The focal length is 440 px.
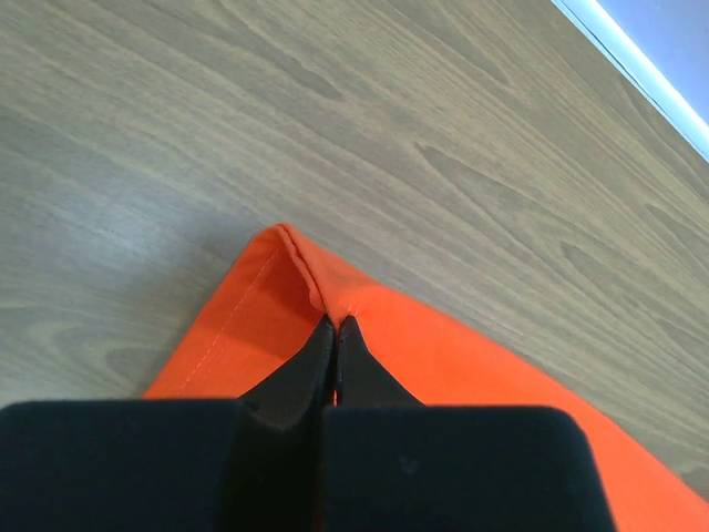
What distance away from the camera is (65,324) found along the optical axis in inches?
7.18

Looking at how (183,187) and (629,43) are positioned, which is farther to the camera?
(629,43)

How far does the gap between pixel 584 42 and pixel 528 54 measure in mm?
54

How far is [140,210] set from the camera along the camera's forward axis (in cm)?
19.3

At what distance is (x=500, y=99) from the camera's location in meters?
0.27

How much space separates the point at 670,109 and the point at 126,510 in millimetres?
422

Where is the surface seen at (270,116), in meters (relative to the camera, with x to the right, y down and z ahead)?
(-0.043, -0.077, 0.215)

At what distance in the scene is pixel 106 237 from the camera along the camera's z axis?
7.41 inches

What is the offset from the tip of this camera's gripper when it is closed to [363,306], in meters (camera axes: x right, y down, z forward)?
(0.010, -0.001, 0.070)

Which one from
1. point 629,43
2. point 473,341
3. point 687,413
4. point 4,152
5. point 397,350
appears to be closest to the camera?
point 4,152

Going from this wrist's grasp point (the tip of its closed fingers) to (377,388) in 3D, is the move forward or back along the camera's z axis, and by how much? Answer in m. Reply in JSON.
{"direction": "back", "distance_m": 0.064}

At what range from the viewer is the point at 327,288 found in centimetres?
19.7

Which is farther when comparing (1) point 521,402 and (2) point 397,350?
(1) point 521,402

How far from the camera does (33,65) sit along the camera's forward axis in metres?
0.18

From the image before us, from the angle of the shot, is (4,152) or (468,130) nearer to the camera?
(4,152)

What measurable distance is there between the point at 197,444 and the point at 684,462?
0.43 meters

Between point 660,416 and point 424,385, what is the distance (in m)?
0.22

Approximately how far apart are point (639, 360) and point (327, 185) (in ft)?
0.87

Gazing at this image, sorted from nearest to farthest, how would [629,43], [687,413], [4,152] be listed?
1. [4,152]
2. [629,43]
3. [687,413]

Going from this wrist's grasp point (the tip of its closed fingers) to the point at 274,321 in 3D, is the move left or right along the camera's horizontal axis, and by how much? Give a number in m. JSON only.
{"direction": "left", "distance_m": 0.034}

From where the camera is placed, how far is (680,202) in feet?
1.10

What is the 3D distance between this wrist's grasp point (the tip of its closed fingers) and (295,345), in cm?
6.9

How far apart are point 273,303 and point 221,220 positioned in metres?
0.05

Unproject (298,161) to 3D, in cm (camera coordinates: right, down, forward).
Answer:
(-3.0, -5.6, 22.1)

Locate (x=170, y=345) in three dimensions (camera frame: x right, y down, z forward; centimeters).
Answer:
(-8.6, 3.4, 19.8)

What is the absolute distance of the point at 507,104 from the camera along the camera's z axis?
10.70 inches

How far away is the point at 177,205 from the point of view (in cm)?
19.9
